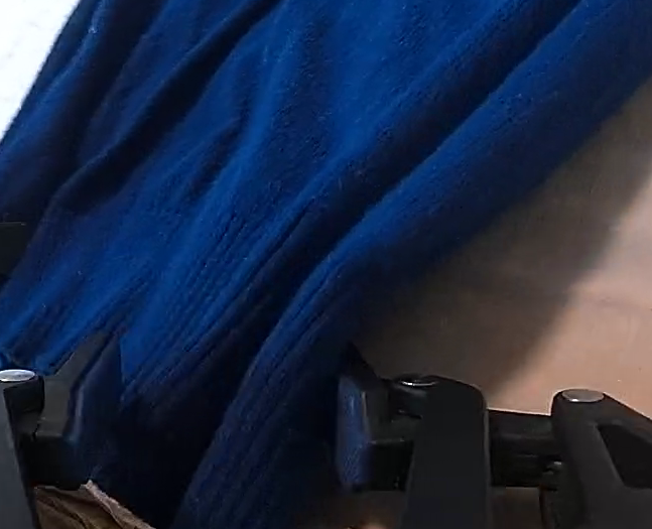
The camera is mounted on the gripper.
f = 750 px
**Question:** Give me the depth of the spot at pixel <328, 93>.
**Answer:** I'd estimate 20.4 centimeters.

**Question:** Farther one, the spot at pixel <354, 16> or the spot at pixel <578, 171>?
**Answer:** The spot at pixel <354, 16> is further.

**Question:** What's the camera depth reading for the spot at pixel <125, 146>?
**Answer:** Close to 24.3 centimeters.

**Question:** What's the camera depth reading for the spot at pixel <252, 267>?
**Answer:** It's about 16.1 centimeters away.

**Question:** Work out how far the spot at pixel <490, 163> is from the camera's viewpoint.
**Answer:** Maybe 15.0 centimeters.

**Question:** Measure the spot at pixel <328, 93> to the spot at pixel <125, 146>, straight line.
**Answer:** Roughly 7.9 centimeters in a straight line.

